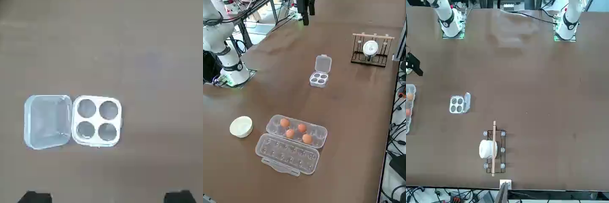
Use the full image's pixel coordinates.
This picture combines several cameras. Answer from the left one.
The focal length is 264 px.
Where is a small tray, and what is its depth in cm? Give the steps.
Pixel: (98, 121)
Endpoints: (24, 122), (121, 122)
Size in pixels = 121 - 24 = 97 px
Real size ≈ 18.9 cm
Distance = focal length * real size / size in pixels = 264 * 18.9 / 97 = 51.4 cm
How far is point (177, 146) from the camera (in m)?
0.577
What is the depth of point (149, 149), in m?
0.581
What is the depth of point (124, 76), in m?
0.566
